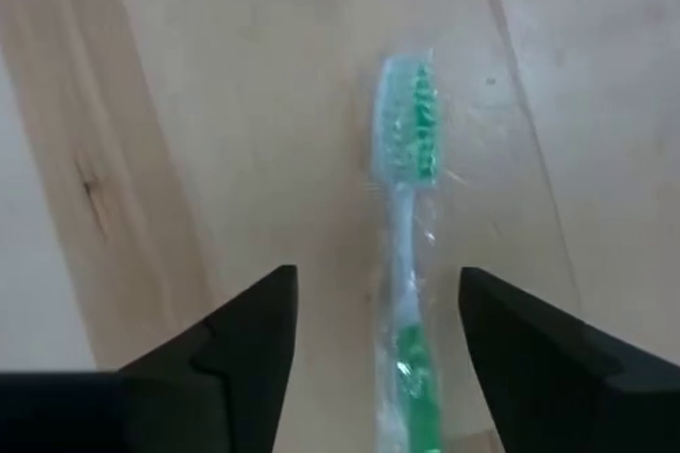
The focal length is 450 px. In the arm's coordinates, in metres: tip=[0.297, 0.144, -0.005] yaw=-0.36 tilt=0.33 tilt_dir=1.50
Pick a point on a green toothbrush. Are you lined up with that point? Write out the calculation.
Green toothbrush: at (408, 234)
Where the gripper would land: (380, 277)
Error right in the image ~ 0.007 m
Error up in the image ~ 0.011 m
Image right, in the arm's axes = (cos(yaw), sin(yaw)) = (cos(-0.36), sin(-0.36)) = (0.936, -0.352)
Image up, in the arm's axes = (-sin(yaw), cos(yaw)) = (0.352, 0.936)
Move = error right * image right + error up * image up = 0.007 * (0.936, -0.352) + 0.011 * (0.352, 0.936) = (0.010, 0.008) m
Goal = tip + move = (0.297, 0.144) + (0.010, 0.008) = (0.307, 0.152) m
Length of the move = sqrt(0.010**2 + 0.008**2) = 0.013 m
Lined up (within 0.02 m)? 0.013 < 0.02, so yes
